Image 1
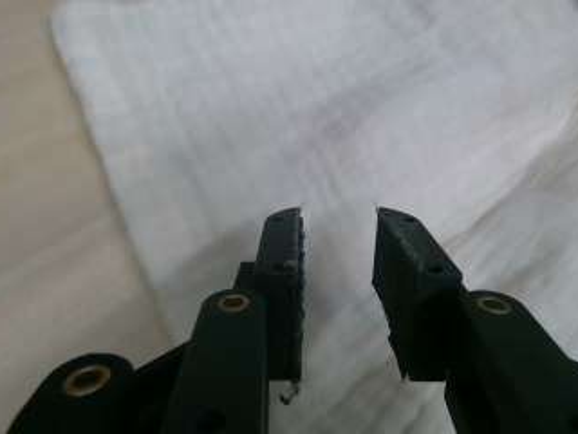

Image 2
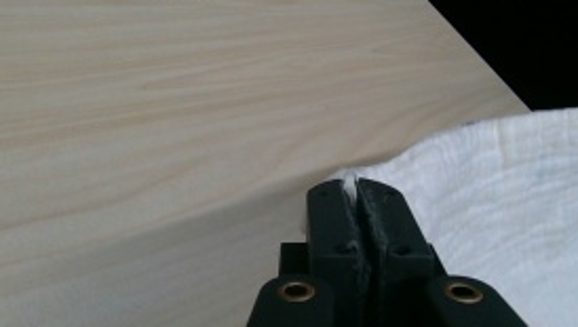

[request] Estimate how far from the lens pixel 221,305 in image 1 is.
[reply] 7.1 centimetres
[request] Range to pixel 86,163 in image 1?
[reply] 12.9 centimetres
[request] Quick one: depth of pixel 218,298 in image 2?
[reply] 17.7 centimetres
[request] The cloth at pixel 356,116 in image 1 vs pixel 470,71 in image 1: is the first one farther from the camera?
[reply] no
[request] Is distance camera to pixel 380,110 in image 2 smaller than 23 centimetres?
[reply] no
